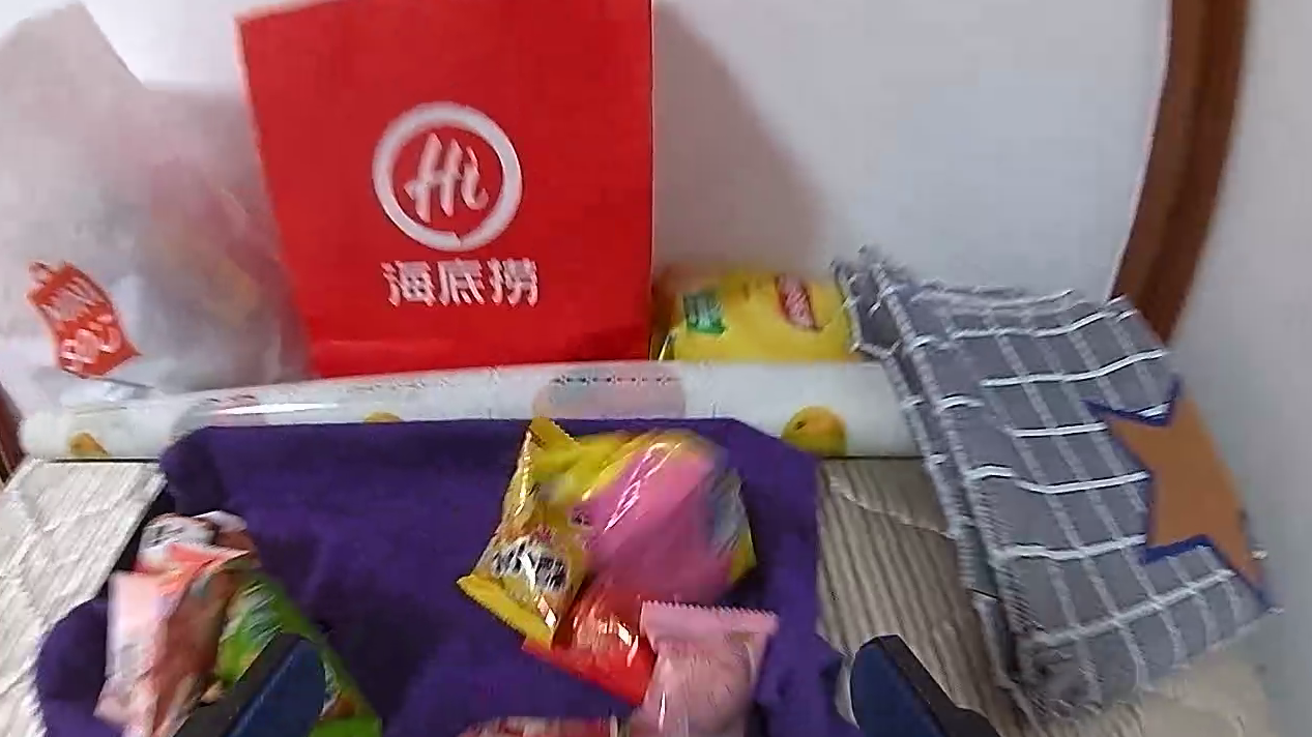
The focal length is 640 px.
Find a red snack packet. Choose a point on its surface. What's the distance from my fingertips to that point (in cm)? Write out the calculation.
Where the fingertips would meet: at (592, 634), depth: about 12.9 cm
Red snack packet: at (601, 643), depth: about 24.8 cm
Forward = object depth - fingertip depth = 24.8 - 12.9 = 11.9 cm
Right of the fingertips: about 0.4 cm
Down from the fingertips: about 3.7 cm
Straight-line distance = sqrt(forward^2 + right^2 + down^2) = sqrt(11.9^2 + 0.4^2 + 3.7^2) = 12.5 cm
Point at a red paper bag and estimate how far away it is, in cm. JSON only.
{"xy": [452, 134], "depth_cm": 30.2}
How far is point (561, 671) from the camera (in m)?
0.255
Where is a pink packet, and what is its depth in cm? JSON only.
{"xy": [688, 727], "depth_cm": 22.0}
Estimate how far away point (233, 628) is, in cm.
20.2
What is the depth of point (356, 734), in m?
0.230
